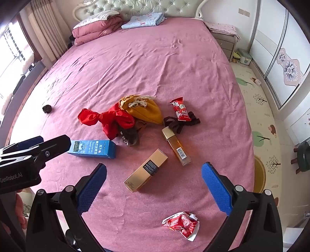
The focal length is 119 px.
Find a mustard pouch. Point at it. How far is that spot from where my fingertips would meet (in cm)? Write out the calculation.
Where the fingertips would meet: pixel (155, 163), depth ≈ 12.9 cm
Mustard pouch: pixel (145, 111), depth ≈ 33.5 cm
Ahead = object depth − fingertip depth = 33.5 − 12.9 = 20.6 cm
Right of the fingertips ≈ -2.6 cm
Down from the fingertips ≈ -8.9 cm
Total distance = √(ahead² + right² + down²) = √(20.6² + (-2.6)² + (-8.9)²) = 22.6 cm
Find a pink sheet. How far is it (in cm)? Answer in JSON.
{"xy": [155, 64], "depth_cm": 52.2}
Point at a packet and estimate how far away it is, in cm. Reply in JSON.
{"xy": [179, 109], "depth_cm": 35.5}
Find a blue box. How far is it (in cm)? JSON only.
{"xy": [93, 149], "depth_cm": 31.1}
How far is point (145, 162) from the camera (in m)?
0.285
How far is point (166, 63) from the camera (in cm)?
51.4
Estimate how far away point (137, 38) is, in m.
0.765
